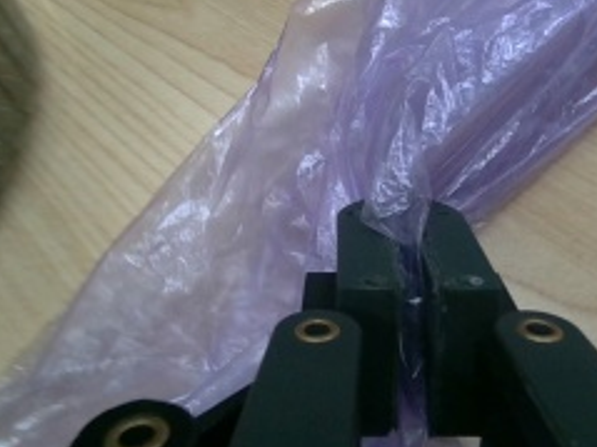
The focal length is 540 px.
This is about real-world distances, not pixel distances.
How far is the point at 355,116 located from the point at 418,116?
1.4 cm

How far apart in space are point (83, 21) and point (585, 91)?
0.473 feet

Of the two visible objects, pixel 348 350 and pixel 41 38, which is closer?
pixel 348 350

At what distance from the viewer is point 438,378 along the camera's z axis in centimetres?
7.4

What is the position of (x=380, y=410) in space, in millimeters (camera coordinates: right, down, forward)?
(12, 26, 76)

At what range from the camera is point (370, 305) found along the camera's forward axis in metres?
0.07

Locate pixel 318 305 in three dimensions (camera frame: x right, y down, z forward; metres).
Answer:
(0.003, 0.012, 0.081)

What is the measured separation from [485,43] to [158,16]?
9.9cm

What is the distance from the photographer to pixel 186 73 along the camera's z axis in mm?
153

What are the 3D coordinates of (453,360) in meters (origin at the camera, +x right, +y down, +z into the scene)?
(0.021, 0.019, 0.073)

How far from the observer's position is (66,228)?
136 mm

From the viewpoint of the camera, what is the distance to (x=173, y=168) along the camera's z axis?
0.14 meters

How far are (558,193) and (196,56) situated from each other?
0.10m

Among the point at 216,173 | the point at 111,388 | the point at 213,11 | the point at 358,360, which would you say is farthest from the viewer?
the point at 213,11

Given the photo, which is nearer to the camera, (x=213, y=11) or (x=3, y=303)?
(x=3, y=303)

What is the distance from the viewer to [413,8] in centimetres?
13.6

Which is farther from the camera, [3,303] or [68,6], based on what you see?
[68,6]

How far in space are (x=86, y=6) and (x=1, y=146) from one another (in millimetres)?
61

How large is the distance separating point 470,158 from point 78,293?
0.09 metres

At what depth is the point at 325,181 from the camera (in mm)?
108

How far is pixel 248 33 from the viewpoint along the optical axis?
0.511 feet

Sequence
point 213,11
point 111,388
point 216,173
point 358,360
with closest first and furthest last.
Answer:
point 358,360, point 111,388, point 216,173, point 213,11

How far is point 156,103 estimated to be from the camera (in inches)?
5.88
